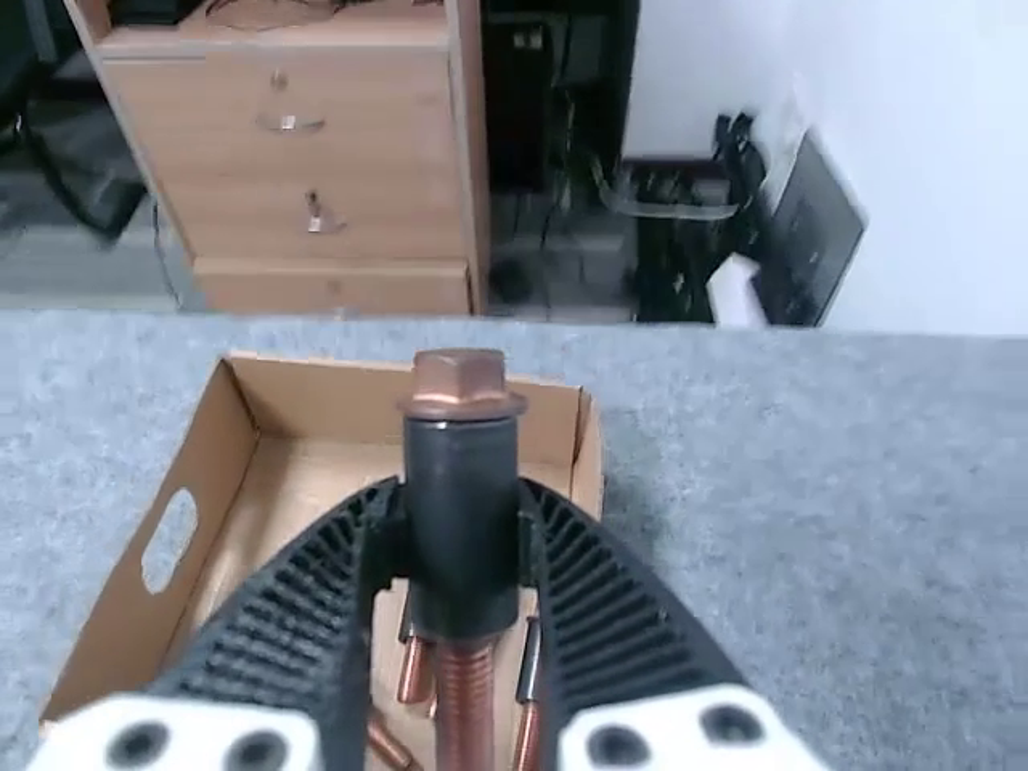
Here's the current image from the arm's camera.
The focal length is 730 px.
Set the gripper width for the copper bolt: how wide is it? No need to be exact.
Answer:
16 mm
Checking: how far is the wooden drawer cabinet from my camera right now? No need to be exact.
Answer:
1002 mm
